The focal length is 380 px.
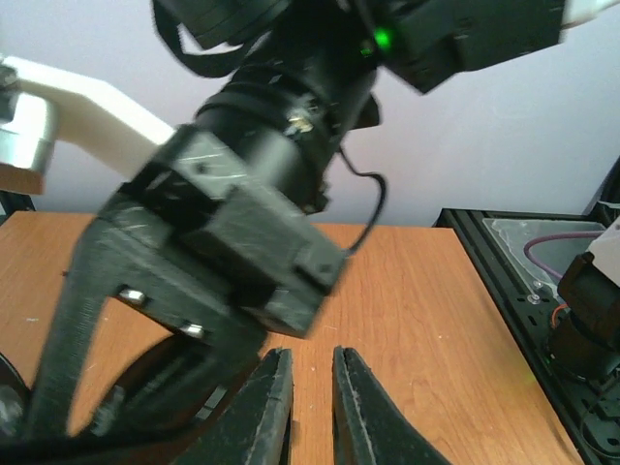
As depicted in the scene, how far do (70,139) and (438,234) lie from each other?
584mm

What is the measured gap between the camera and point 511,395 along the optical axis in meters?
0.403

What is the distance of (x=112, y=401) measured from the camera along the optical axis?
4.53 inches

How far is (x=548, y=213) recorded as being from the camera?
690 millimetres

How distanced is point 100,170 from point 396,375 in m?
0.540

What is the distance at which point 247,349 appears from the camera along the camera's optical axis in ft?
0.408

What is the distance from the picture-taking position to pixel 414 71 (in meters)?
0.144

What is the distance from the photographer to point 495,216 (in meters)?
0.672

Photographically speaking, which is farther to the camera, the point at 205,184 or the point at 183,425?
the point at 183,425

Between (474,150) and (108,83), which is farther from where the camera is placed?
(474,150)

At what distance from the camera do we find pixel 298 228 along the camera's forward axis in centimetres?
10.8

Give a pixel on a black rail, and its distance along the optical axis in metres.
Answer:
[496,266], 0.564 metres

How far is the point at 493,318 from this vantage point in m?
0.489

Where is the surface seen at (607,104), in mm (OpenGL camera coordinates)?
(467, 201, -581)

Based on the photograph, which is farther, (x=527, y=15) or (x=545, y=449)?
(x=545, y=449)

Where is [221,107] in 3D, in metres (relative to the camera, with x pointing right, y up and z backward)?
(-0.032, 0.047, -0.140)

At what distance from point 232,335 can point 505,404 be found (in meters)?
0.387

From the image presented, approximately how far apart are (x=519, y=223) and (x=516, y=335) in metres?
0.270
